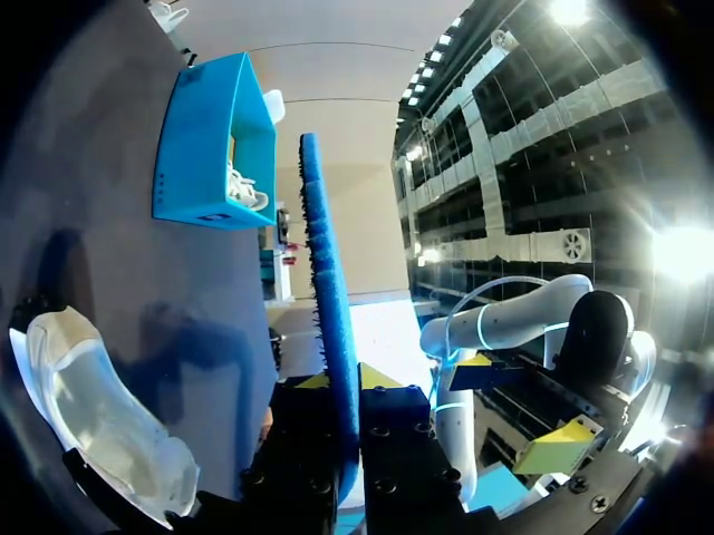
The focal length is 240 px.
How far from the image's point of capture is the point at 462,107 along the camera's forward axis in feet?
13.055

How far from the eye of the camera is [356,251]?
96.83 inches

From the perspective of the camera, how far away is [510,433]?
10.948 ft

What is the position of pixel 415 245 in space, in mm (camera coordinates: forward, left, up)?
(6856, -1821, 814)

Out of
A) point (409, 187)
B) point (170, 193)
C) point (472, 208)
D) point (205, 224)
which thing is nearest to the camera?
point (170, 193)

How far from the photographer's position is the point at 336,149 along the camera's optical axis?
237.0 cm

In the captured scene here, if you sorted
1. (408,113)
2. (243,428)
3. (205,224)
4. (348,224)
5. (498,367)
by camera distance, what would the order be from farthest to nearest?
(408,113) > (348,224) > (243,428) > (205,224) > (498,367)

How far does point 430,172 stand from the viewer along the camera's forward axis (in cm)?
577.0

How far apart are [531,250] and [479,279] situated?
155.0 cm

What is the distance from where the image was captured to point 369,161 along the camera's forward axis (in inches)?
101.19

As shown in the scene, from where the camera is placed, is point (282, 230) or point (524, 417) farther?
point (524, 417)

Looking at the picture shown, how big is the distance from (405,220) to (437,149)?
2.399 meters

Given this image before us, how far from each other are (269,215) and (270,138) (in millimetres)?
244

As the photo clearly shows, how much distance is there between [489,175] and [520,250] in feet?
5.333

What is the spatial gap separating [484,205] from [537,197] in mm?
1266

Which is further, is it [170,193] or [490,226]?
[490,226]

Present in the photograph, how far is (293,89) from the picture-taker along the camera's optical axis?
165.5 cm

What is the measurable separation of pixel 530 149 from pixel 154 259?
4.844 meters

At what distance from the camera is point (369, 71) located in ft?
4.829

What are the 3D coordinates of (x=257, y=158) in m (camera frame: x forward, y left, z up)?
(0.589, 0.283, 0.333)

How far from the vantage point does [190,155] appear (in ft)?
0.837

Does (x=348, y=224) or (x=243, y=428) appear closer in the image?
(x=243, y=428)

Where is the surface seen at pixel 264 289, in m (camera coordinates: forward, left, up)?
(1.742, 0.694, -0.126)
